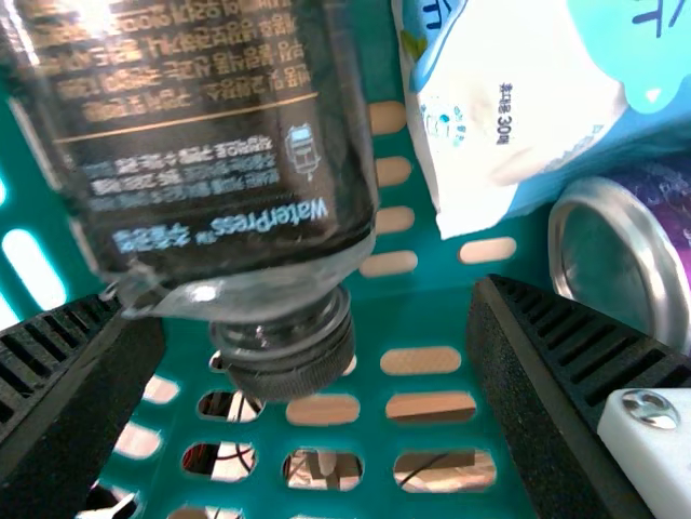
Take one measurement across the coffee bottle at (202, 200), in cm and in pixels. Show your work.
Real size: about 6.0 cm
Edge pixels: (64, 200), (377, 200)
Size in pixels = 377 - 64 = 313 px
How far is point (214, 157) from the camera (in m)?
0.070
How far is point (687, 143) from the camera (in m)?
0.105
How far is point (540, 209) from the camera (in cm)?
14.5
